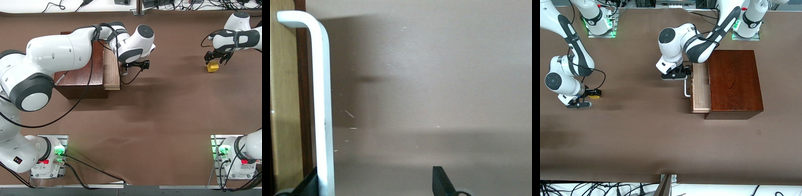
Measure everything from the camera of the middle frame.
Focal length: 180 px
- three-part end effector move to the white handle at x=323, y=114: Left 3.8 centimeters, up 5.7 centimeters and back 3.1 centimeters
